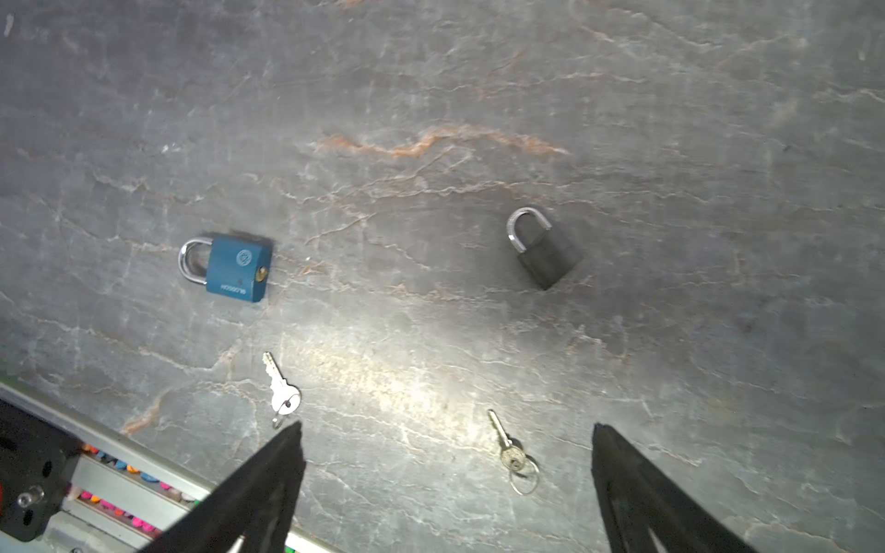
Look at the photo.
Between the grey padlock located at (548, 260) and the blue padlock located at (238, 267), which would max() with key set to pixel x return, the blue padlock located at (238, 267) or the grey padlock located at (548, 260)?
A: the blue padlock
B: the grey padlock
B
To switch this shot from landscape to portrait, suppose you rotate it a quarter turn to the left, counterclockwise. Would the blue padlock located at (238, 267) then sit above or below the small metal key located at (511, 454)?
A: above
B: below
B
